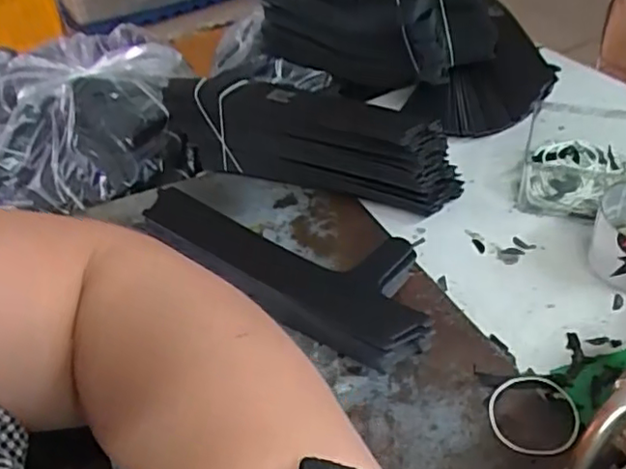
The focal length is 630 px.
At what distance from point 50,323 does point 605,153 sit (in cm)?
48.7

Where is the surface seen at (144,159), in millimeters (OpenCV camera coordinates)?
(-158, -70, 595)

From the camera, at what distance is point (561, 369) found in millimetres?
413

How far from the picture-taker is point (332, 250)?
510mm

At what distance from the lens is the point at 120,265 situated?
0.243 m

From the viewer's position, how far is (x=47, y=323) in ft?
0.757

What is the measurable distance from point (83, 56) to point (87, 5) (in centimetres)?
198.0

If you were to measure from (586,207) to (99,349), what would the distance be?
41.5 centimetres

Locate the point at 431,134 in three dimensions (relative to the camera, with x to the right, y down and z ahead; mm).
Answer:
(94, -80, 498)

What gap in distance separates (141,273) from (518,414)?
26.4cm

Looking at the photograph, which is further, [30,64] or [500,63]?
[30,64]

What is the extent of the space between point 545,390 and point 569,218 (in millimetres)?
176

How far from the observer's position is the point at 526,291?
1.521ft

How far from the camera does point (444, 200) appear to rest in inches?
20.86

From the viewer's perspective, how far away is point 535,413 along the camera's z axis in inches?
15.30

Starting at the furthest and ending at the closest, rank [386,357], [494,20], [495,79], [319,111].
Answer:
[495,79] > [494,20] > [319,111] > [386,357]

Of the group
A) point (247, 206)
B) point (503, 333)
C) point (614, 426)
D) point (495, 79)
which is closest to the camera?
point (614, 426)

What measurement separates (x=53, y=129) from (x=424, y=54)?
36.6cm

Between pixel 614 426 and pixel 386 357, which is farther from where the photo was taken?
pixel 386 357

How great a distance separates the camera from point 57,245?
245mm

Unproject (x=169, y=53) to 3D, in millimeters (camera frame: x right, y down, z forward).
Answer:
(-143, -181, 631)

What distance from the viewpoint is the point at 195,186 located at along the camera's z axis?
1.920ft

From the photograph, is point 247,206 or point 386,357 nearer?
point 386,357
